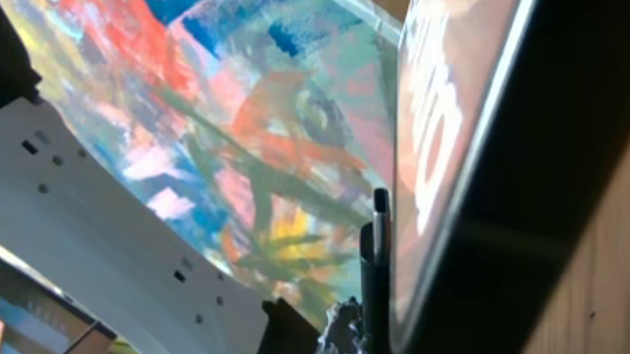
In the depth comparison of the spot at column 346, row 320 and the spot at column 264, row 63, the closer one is the spot at column 346, row 320.
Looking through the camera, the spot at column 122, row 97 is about 115 cm away.
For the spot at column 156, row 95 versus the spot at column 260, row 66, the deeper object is the spot at column 156, row 95.
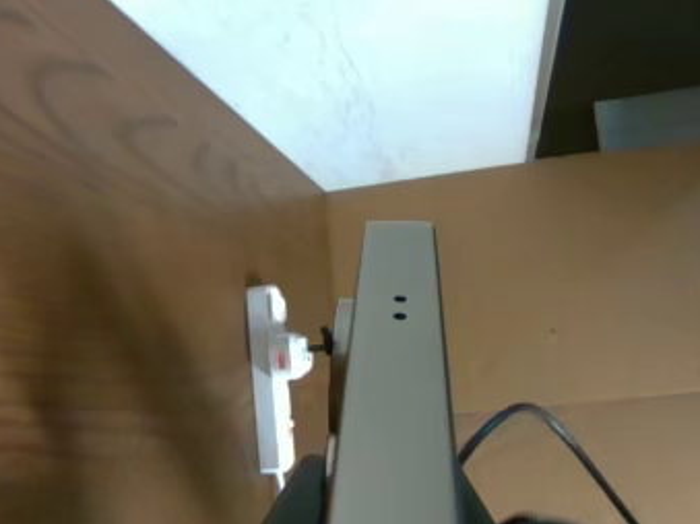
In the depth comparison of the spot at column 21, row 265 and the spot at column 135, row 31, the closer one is the spot at column 21, row 265.
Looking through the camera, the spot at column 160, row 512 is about 52 cm away.
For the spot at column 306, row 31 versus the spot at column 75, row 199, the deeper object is the spot at column 306, row 31.
